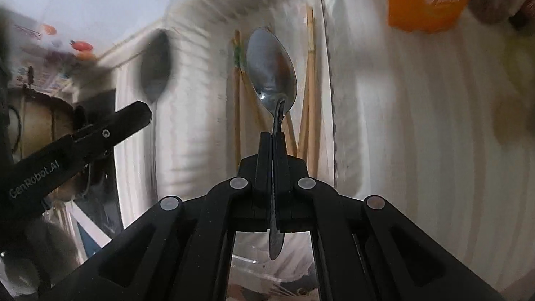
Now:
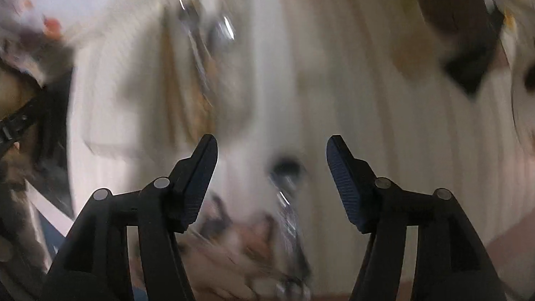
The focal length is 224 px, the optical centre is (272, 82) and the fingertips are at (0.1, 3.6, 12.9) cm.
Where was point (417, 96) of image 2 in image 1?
[507, 161]
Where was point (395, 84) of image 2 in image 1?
[492, 144]
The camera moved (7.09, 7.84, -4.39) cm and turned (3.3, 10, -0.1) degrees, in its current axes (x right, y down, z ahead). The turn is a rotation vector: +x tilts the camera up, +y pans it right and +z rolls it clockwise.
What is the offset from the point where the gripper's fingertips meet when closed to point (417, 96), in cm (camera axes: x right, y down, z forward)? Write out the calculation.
Same point in image 1: (507, 161)
Lens distortion: too large to triangulate
Depth ≈ 20.1 cm
Right of the camera ≈ 15.4 cm
Down from the camera ≈ 1.4 cm
From the fingertips = (right, down, depth) - fingertips = (15.4, 1.4, 20.1) - (0.1, 3.6, 12.9) = (15.3, -2.2, 7.2) cm
Would closing now pinch that exact spot? no
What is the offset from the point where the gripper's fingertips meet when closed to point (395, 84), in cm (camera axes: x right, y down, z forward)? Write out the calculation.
Same point in image 1: (492, 144)
Lens distortion: too large to triangulate
Depth ≈ 21.1 cm
Right of the camera ≈ 13.1 cm
Down from the camera ≈ 0.2 cm
From the fingertips = (right, down, depth) - fingertips = (13.1, 0.2, 21.1) - (0.1, 3.6, 12.9) = (13.0, -3.4, 8.2) cm
Would closing now pinch that exact spot? no
